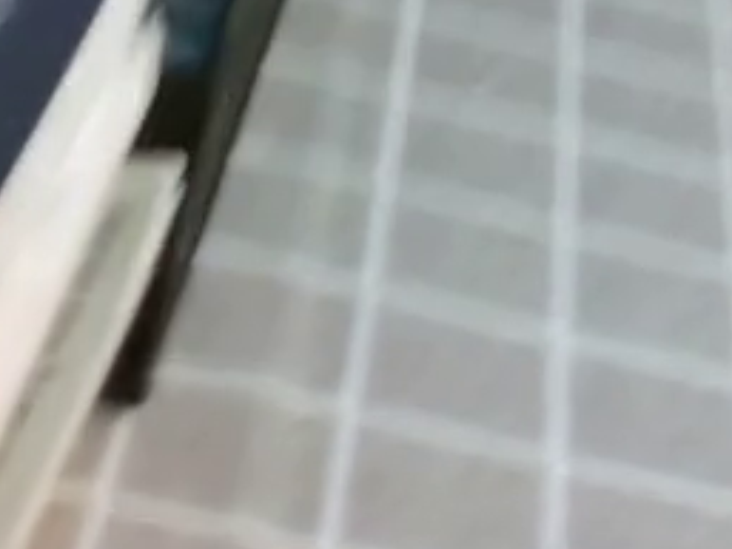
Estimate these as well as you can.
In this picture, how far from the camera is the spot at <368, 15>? around 0.496 metres
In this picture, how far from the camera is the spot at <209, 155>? around 0.351 metres
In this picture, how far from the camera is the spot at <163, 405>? around 0.375 metres
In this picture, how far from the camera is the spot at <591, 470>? around 0.392 metres
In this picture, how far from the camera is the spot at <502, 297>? around 0.425 metres
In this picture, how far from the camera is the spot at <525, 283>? around 0.432 metres
